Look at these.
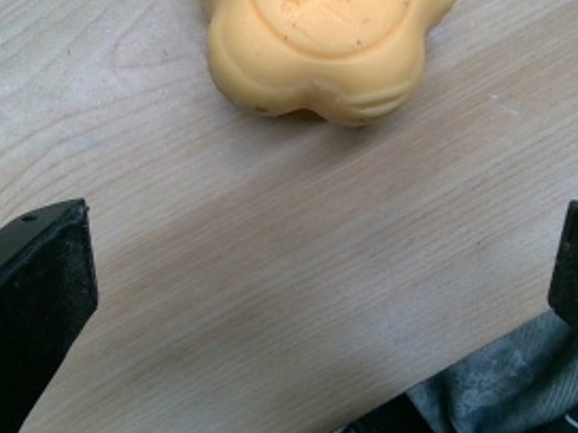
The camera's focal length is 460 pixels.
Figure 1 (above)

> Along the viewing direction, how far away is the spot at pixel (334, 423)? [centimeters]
14.2
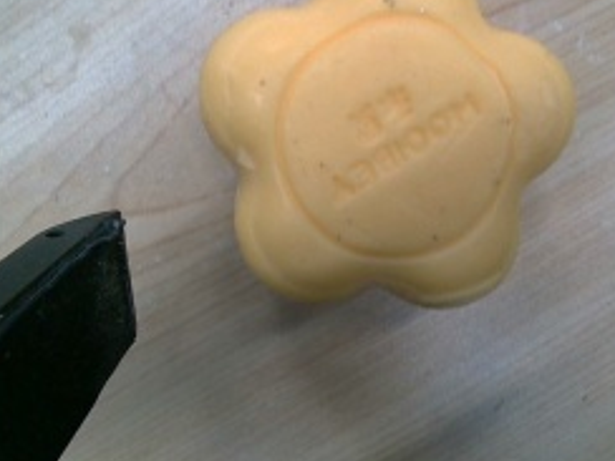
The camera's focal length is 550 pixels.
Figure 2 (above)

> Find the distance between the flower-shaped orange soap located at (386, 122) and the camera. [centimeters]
8.5
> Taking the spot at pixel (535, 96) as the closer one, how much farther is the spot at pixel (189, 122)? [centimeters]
3.2
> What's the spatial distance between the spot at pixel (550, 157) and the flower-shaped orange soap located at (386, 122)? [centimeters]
3.0
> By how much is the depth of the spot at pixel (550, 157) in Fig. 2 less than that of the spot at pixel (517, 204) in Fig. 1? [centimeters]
4.8
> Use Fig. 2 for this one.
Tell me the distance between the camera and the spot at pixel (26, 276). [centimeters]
7.1
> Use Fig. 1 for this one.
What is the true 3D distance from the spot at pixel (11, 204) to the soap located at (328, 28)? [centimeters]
10.0
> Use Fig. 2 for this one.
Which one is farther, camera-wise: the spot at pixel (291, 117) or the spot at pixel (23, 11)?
spot at pixel (23, 11)
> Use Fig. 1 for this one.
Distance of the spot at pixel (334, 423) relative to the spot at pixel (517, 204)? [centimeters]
8.6
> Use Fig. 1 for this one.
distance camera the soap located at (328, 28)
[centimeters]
9.7
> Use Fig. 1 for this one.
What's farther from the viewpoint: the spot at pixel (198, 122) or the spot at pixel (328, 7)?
spot at pixel (198, 122)
